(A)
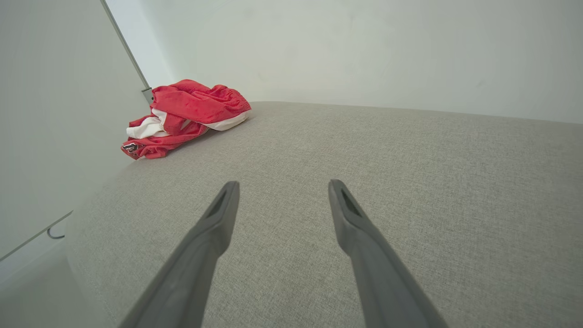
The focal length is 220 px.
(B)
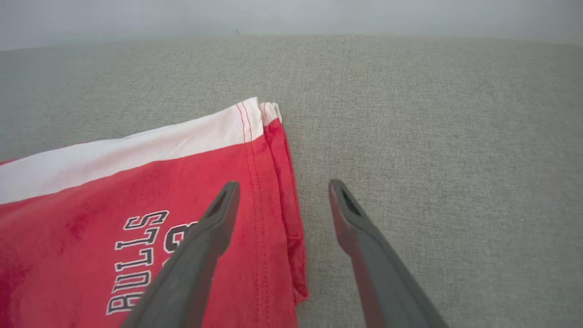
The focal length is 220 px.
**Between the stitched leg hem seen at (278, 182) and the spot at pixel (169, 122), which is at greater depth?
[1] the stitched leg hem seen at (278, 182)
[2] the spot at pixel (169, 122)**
[2]

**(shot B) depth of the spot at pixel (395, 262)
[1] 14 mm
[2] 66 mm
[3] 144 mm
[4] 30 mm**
[2]

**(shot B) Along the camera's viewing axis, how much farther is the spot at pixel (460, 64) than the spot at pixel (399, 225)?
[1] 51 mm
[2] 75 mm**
[1]

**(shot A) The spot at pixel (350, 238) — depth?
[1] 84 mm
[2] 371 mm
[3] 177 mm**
[1]

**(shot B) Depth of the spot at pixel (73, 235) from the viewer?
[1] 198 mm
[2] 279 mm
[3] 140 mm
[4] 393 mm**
[3]

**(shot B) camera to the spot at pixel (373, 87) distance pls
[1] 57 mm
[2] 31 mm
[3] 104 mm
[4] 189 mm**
[4]

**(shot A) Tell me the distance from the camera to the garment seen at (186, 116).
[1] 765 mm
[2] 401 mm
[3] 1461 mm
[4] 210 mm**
[2]

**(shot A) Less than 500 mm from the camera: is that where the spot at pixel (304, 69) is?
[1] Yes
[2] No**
[2]

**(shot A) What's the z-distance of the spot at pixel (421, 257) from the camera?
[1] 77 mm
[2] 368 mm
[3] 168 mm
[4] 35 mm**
[3]

